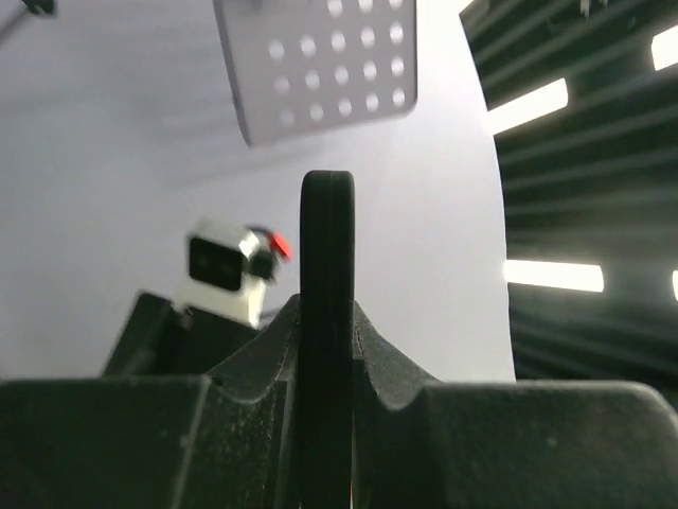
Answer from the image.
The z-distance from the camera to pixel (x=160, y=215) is 70.2 centimeters.
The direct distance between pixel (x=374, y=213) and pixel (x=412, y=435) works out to 76.1 centimeters.
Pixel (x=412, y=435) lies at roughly 4.3 centimeters from the camera.
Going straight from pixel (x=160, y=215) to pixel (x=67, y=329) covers 24.0 centimeters.
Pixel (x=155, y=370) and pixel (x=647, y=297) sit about 230.0 centimeters from each other.
